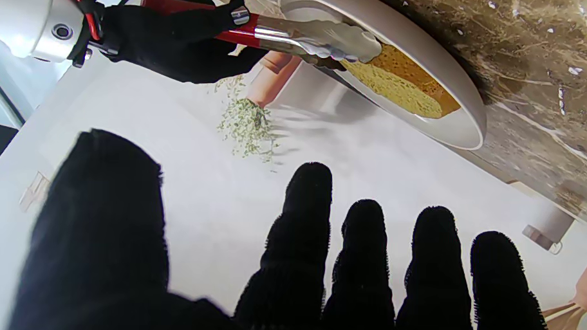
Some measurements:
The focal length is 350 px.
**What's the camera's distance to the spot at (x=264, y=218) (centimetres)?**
Close to 80.2 cm.

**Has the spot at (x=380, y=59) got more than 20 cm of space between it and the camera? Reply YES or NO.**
YES

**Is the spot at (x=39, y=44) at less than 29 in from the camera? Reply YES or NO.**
YES

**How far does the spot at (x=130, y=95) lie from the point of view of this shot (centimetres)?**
Around 108.6 cm.

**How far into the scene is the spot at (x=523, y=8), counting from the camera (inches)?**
The spot at (x=523, y=8) sits about 7.0 in away.

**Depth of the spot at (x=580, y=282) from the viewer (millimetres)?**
Close to 523 mm.

